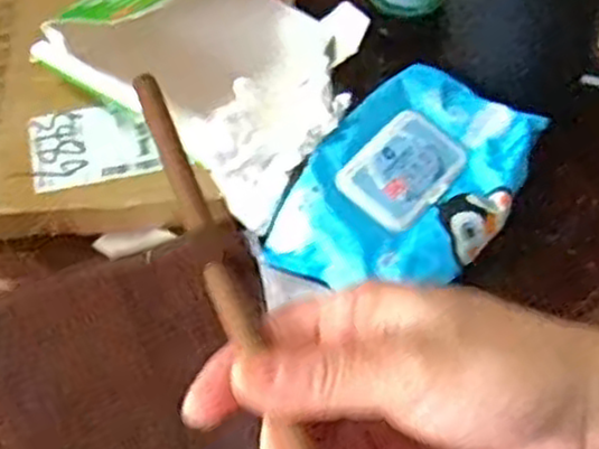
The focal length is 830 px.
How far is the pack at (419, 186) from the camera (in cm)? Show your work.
Opposite edges: (417, 63), (294, 300)
True size ≈ 18.7 cm
Apparent size = √((417 - 294)² + (300 - 63)²) = 267 px
Depth = focal length · true size / apparent size = 830 · 18.7 / 267 = 58.1 cm
